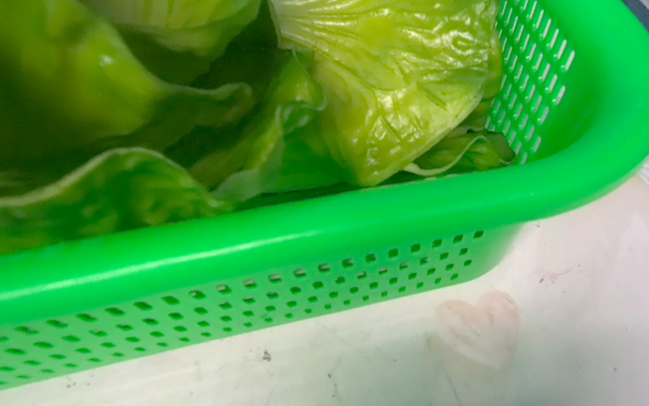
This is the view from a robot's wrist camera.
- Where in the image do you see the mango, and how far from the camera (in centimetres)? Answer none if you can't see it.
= none
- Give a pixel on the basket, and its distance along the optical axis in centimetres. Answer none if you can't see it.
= <283, 241>, 11 cm
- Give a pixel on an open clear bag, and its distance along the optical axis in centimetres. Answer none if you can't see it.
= none
